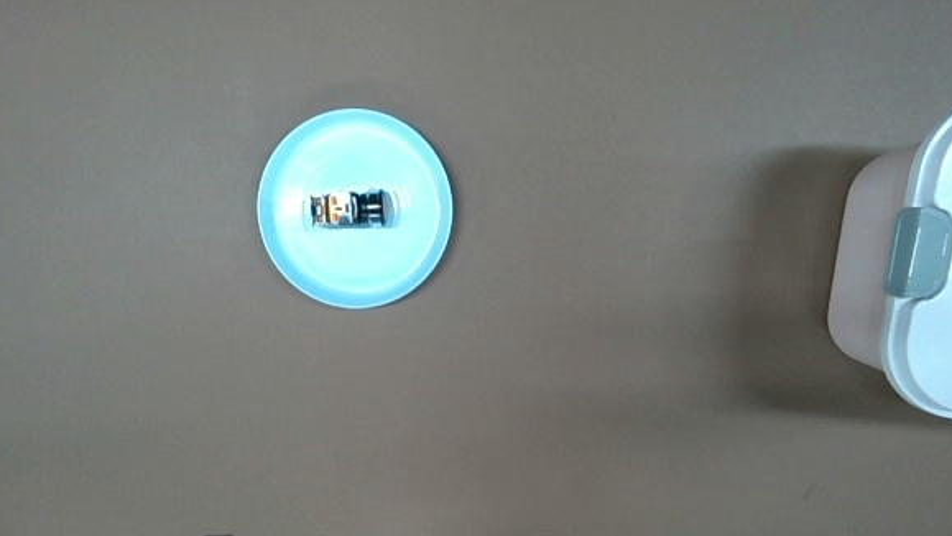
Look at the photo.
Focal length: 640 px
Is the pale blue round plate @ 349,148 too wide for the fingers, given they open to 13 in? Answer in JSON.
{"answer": false}
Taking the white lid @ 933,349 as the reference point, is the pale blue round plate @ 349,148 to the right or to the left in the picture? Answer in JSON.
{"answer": "left"}
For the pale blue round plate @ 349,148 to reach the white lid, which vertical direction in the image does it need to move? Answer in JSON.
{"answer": "down"}
